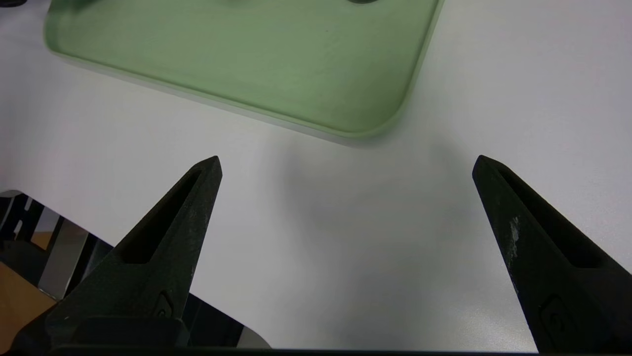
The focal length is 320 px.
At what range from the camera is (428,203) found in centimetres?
19.0

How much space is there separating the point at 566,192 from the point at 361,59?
0.465 ft

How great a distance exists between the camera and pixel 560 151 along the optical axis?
170 mm

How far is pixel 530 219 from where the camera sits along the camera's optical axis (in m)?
0.083

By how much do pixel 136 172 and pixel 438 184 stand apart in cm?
24.2

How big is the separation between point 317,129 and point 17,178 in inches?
12.95

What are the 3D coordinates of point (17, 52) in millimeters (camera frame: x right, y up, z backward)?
(-335, 141, -353)

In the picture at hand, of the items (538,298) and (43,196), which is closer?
(538,298)

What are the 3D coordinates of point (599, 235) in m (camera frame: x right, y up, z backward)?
(0.142, -0.028, -0.160)

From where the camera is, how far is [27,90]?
33.9 cm

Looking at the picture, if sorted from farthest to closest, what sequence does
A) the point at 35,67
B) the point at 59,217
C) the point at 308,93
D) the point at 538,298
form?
1. the point at 59,217
2. the point at 35,67
3. the point at 308,93
4. the point at 538,298

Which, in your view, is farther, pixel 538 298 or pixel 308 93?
pixel 308 93

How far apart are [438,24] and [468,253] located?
0.141 m

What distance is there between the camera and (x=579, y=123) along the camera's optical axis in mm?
169

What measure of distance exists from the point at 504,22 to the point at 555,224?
15.6 centimetres

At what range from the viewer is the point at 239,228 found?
9.10 inches

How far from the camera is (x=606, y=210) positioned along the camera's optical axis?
0.527ft

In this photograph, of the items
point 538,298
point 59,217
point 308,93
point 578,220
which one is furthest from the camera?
point 59,217

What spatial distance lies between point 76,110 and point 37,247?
28.2 cm

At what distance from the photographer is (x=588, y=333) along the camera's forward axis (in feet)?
0.207

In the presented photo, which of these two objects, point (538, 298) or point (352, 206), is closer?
point (538, 298)

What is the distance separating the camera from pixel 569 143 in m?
0.170

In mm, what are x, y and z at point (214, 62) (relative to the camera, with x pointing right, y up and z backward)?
(-83, 94, -255)
